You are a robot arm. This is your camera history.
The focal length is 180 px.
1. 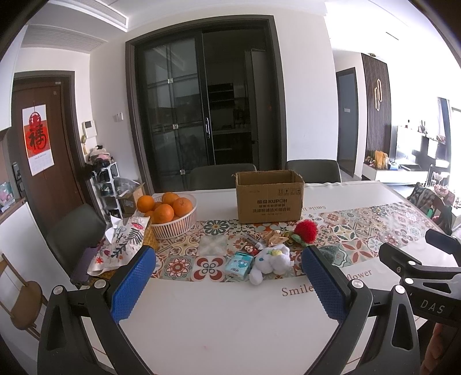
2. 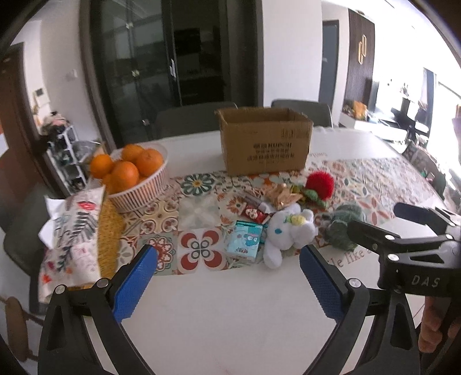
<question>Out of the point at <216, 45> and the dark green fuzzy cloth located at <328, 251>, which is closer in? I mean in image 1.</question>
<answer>dark green fuzzy cloth located at <328, 251></answer>
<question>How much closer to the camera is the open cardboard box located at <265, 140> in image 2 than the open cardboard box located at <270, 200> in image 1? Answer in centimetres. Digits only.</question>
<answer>17.5</answer>
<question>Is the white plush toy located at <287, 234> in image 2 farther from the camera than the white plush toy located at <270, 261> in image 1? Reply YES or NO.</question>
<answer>NO</answer>
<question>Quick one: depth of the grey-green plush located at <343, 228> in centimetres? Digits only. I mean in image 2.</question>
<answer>27.5</answer>
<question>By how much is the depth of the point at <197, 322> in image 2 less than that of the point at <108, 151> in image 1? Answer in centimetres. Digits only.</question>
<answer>146.4</answer>
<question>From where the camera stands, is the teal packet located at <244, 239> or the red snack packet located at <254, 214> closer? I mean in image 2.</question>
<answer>teal packet</answer>
